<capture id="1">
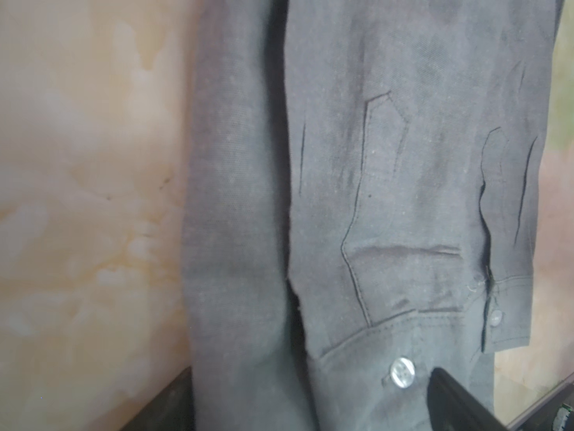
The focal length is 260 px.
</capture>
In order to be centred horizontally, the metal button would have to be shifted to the left.
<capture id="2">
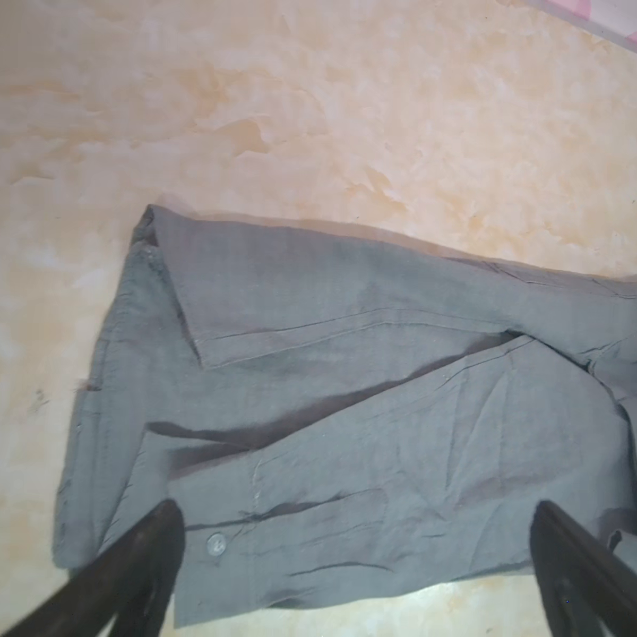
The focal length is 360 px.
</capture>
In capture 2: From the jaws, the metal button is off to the left as seen in the photo.
